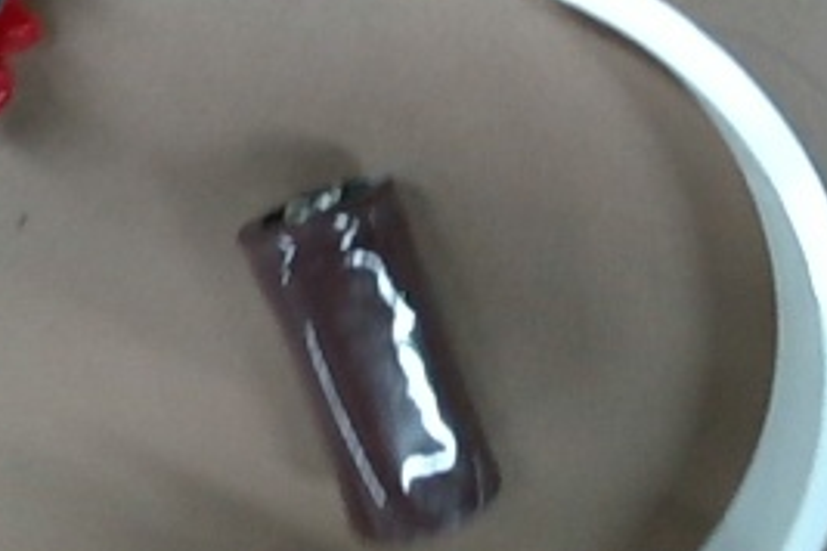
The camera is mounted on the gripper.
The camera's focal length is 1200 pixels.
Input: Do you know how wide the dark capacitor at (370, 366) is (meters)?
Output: Just about 0.027 meters.
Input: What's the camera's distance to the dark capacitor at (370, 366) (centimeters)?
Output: About 21.3 centimeters from the camera.
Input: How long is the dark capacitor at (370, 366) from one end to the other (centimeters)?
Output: 6.5 centimeters.
